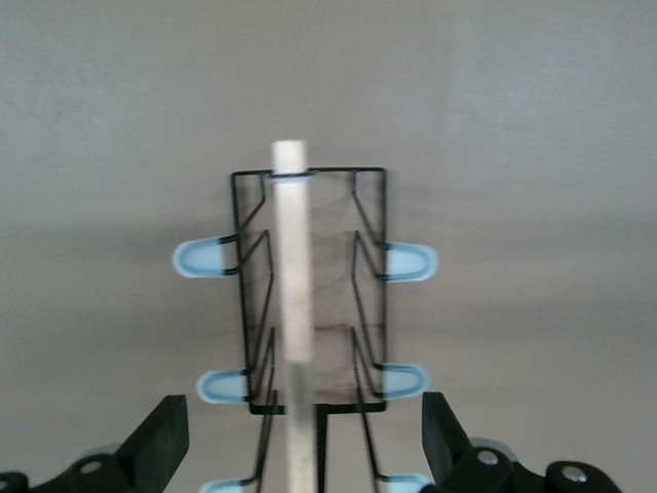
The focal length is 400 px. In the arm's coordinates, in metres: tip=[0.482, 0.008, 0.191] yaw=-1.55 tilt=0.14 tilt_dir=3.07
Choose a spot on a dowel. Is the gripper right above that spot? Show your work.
Dowel: at (294, 308)
Where the gripper would land: (323, 269)
Offset right in the image: about -0.013 m
Offset up in the image: about 0.010 m, ignoring height (the point only appears below the landing spot because of the viewpoint)
Image right, in the arm's axes = (cos(yaw), sin(yaw)) = (cos(-1.55), sin(-1.55)) = (0.021, -1.000)
Image up, in the arm's axes = (-sin(yaw), cos(yaw)) = (1.000, 0.021)
Move = offset right * image right + offset up * image up = -0.013 * (0.021, -1.000) + 0.010 * (1.000, 0.021) = (0.010, 0.013) m
New position = tip + move = (0.482, 0.008) + (0.010, 0.013) = (0.492, 0.021) m
Distance to move = sqrt(0.010^2 + 0.013^2) = 0.016 m
Lined up (within 0.02 m)? 0.016 < 0.02, so yes
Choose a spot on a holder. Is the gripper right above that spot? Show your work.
Holder: at (386, 308)
Where the gripper would land: (323, 269)
Offset right in the image: about 0.057 m
Offset up in the image: about -0.038 m
Image right, in the arm's axes = (cos(yaw), sin(yaw)) = (cos(-1.55), sin(-1.55)) = (0.021, -1.000)
Image up, in the arm's axes = (-sin(yaw), cos(yaw)) = (1.000, 0.021)
Move = offset right * image right + offset up * image up = 0.057 * (0.021, -1.000) + (-0.038) * (1.000, 0.021) = (-0.037, -0.058) m
New position = tip + move = (0.482, 0.008) + (-0.037, -0.058) = (0.445, -0.050) m
Distance to move = sqrt((-0.037)^2 + (-0.058)^2) = 0.069 m
Lined up (within 0.02 m)? 0.069 >= 0.02, so no
